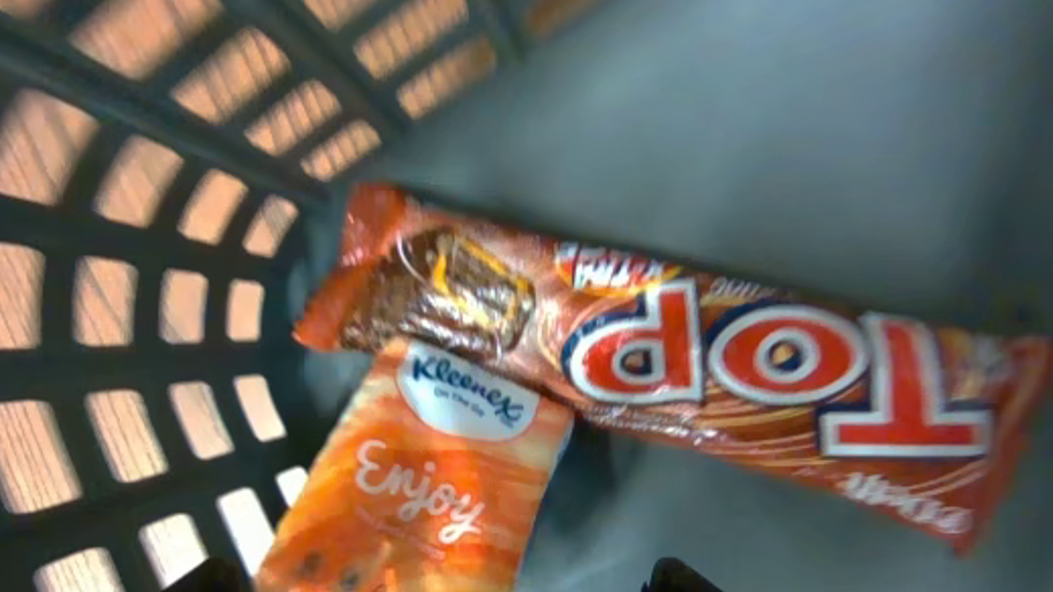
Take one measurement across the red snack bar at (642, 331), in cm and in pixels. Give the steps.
True size: about 17.1 cm
Edges: (342, 239), (1019, 448)
Size in pixels = sqrt((1019 - 342)^2 + (448 - 239)^2) = 709 px
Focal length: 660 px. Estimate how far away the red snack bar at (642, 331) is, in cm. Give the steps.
Distance = focal length * true size / size in pixels = 660 * 17.1 / 709 = 15.9 cm
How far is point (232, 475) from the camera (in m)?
0.165
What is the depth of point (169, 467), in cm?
14.9
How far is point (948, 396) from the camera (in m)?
0.142
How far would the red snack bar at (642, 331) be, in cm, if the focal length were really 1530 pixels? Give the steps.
Distance = focal length * true size / size in pixels = 1530 * 17.1 / 709 = 36.9 cm
